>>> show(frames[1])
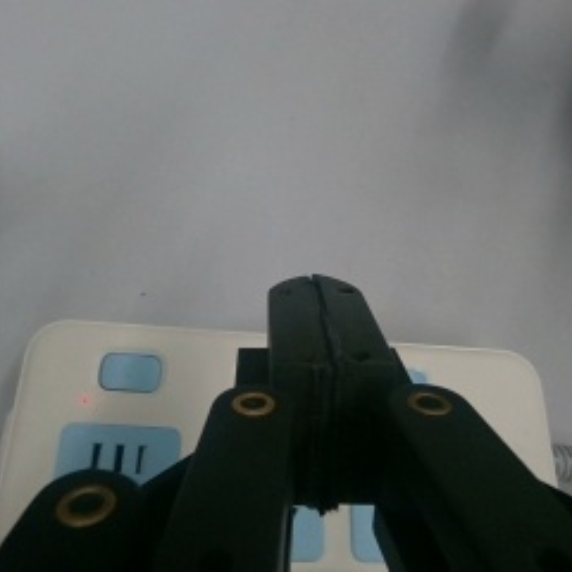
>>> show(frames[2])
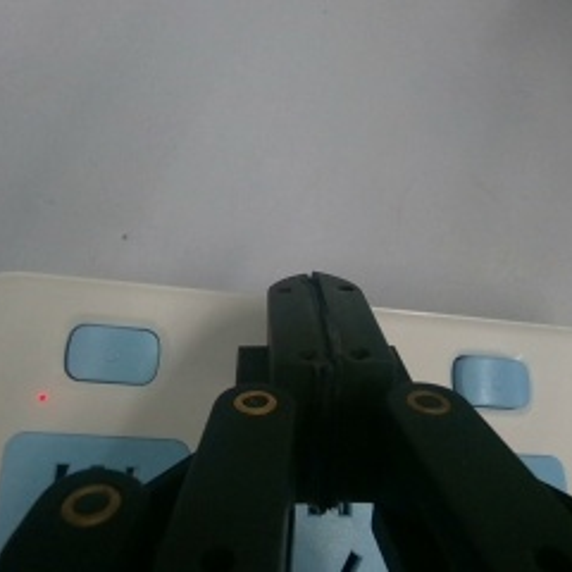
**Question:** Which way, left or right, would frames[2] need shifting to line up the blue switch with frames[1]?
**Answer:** left

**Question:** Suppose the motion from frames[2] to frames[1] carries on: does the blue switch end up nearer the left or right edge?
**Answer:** left

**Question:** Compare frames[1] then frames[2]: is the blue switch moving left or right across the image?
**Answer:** right

